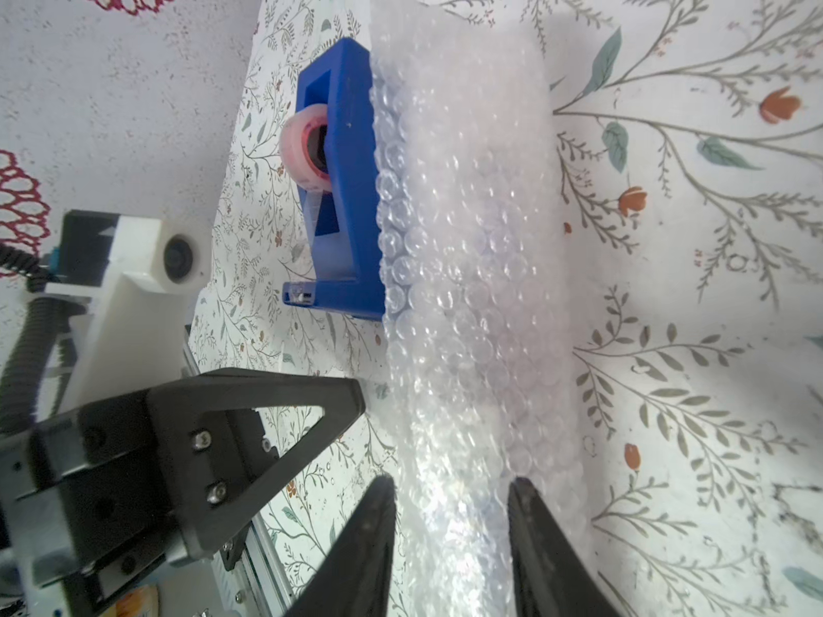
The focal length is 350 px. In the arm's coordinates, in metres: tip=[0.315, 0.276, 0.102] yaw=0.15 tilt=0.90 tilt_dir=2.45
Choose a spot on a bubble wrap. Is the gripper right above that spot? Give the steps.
Bubble wrap: pixel (480, 418)
Where the gripper would land: (520, 468)
Offset right in the image ~ -0.012 m
Offset up in the image ~ 0.016 m
Image right, in the arm's axes = (cos(yaw), sin(yaw)) = (cos(0.15), sin(0.15)) = (0.989, 0.149)
Image up, in the arm's axes = (-sin(yaw), cos(yaw)) = (-0.149, 0.989)
Move = offset right * image right + offset up * image up = -0.012 * (0.989, 0.149) + 0.016 * (-0.149, 0.989) = (-0.014, 0.014) m
Target = tip + move = (0.315, 0.276) + (-0.014, 0.014) = (0.301, 0.290) m
Distance to move = sqrt((-0.014)**2 + 0.014**2) = 0.01980 m
Lined up (within 0.02 m)? 0.01980 < 0.02, so yes
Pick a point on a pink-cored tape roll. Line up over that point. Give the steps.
Pink-cored tape roll: pixel (308, 119)
Where the gripper would land: (520, 468)
Offset right in the image ~ -0.114 m
Offset up in the image ~ 0.162 m
Image right, in the arm's axes = (cos(yaw), sin(yaw)) = (cos(0.15), sin(0.15)) = (0.989, 0.149)
Image up, in the arm's axes = (-sin(yaw), cos(yaw)) = (-0.149, 0.989)
Move = offset right * image right + offset up * image up = -0.114 * (0.989, 0.149) + 0.162 * (-0.149, 0.989) = (-0.137, 0.143) m
Target = tip + move = (0.315, 0.276) + (-0.137, 0.143) = (0.178, 0.419) m
Distance to move = sqrt((-0.137)**2 + 0.143**2) = 0.198 m
Lined up before the move (within 0.02 m)? 0.198 >= 0.02, so no
